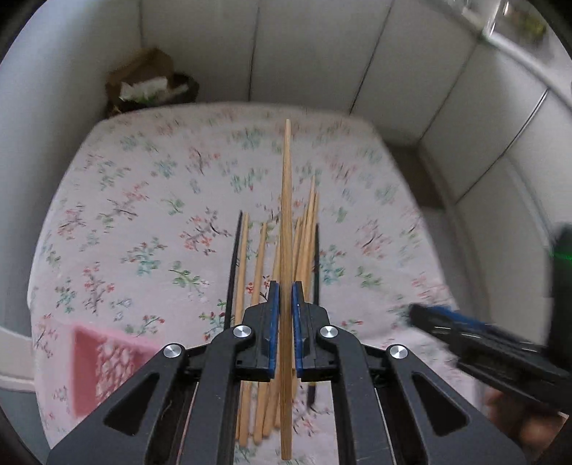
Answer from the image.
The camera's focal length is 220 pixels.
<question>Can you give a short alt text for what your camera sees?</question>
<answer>Light wooden and black sticks lie on a floral tablecloth beside a pink container, with a black gripper in the foreground.</answer>
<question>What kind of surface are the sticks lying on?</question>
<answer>A table with a floral tablecloth</answer>
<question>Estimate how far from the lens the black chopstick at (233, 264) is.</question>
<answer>Roughly 23.3 cm.</answer>
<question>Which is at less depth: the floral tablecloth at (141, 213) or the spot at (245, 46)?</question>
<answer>The floral tablecloth at (141, 213).</answer>
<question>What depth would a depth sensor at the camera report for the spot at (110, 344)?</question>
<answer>Roughly 15.8 cm.</answer>
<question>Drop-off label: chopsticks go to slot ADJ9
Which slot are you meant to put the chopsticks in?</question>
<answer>Slot ADJ9</answer>
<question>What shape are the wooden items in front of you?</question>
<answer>Long, thin and straight</answer>
